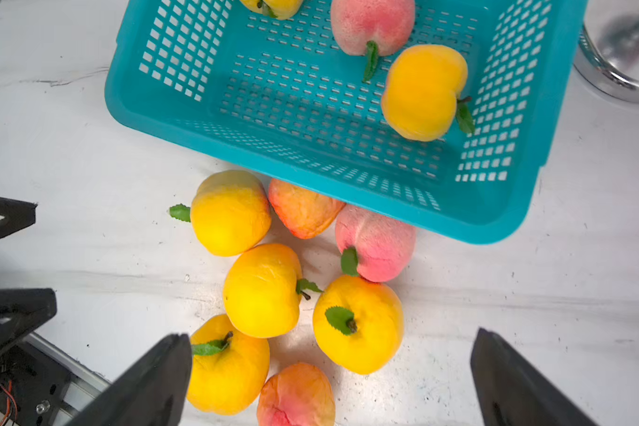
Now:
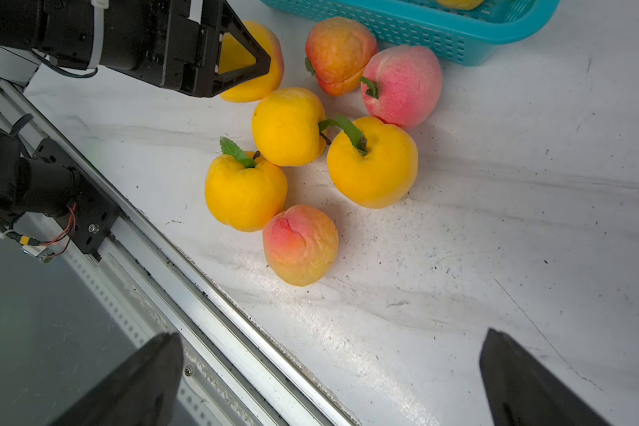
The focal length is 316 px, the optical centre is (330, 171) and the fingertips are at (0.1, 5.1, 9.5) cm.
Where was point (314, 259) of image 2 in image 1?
out of view
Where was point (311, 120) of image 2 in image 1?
[290, 297]
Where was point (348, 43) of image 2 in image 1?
[317, 202]
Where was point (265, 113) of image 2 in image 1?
[239, 297]
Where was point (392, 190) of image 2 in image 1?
[385, 361]
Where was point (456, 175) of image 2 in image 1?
[435, 304]
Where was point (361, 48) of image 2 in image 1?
[330, 202]
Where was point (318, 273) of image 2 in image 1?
out of view
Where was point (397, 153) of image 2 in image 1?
[387, 331]
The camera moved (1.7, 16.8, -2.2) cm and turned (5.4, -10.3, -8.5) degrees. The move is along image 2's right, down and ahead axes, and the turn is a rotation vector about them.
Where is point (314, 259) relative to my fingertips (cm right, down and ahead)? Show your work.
Match in image 1: out of view, so can't triangulate
Depth by eye: about 26.8 cm
Right of the camera: about -1.4 cm
Down from the camera: about 6.9 cm
Offset = (right, down, depth) - fingertips = (-1.4, 6.9, 26.8) - (0.1, 5.1, 9.5) = (-1.5, 1.8, 17.3) cm
Is that point where the fingertips would close? no
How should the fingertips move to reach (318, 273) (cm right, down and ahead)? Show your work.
Match in image 1: out of view, so can't triangulate
Depth by eye: about 27.6 cm
Right of the camera: about -1.1 cm
Down from the camera: about 8.3 cm
Offset = (right, down, depth) - fingertips = (-1.1, 8.3, 27.6) - (0.1, 5.1, 9.5) = (-1.2, 3.2, 18.1) cm
Is that point where the fingertips would close? no
